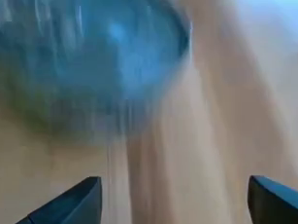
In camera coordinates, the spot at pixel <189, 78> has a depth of 18.1 cm.
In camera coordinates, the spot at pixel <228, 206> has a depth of 13.7 cm.
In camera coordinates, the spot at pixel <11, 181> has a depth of 11.7 cm.
